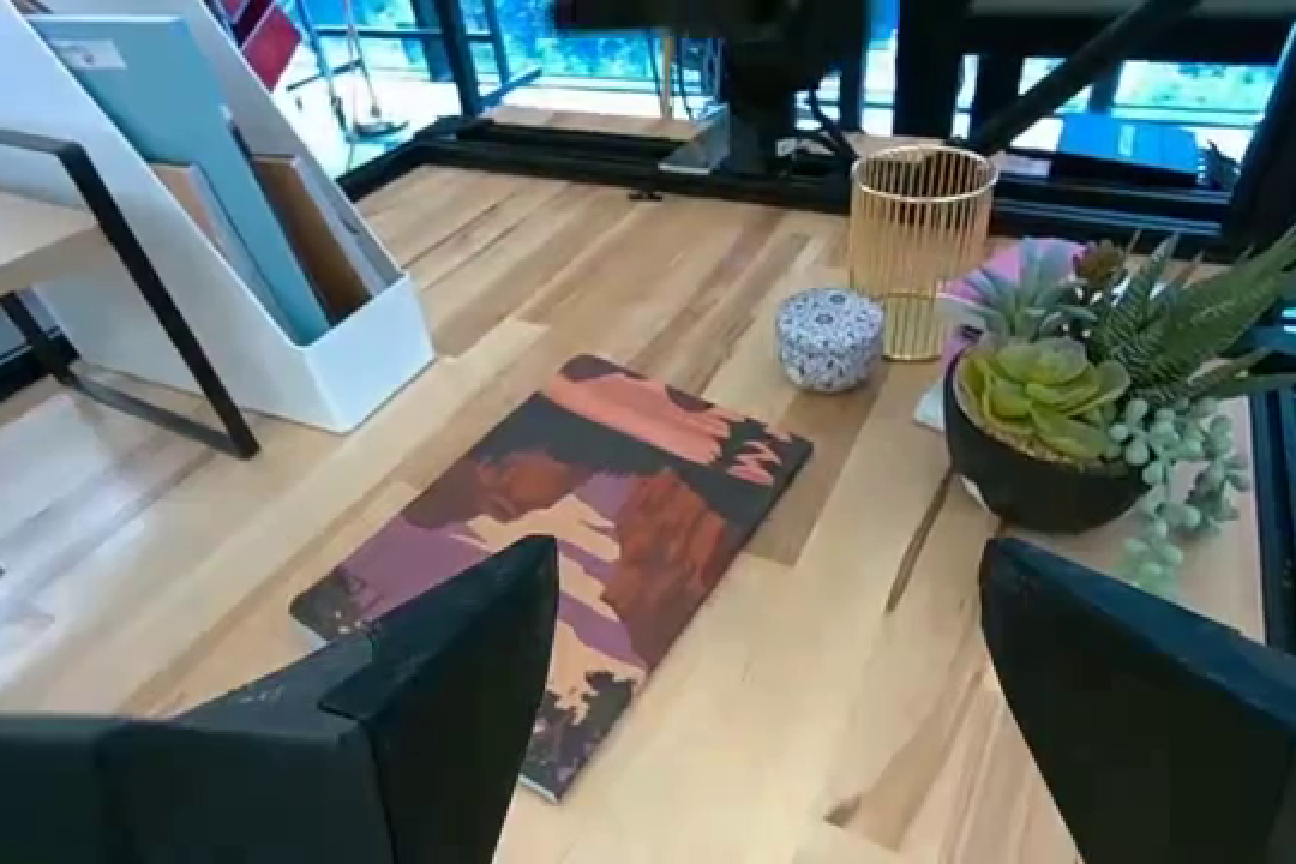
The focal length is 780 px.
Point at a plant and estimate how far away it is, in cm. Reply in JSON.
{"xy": [1035, 392], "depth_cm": 32.5}
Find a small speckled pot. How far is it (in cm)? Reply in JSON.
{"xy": [826, 320], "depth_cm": 45.5}
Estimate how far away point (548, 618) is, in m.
0.101
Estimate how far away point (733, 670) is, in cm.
33.0
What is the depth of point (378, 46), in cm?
346.3
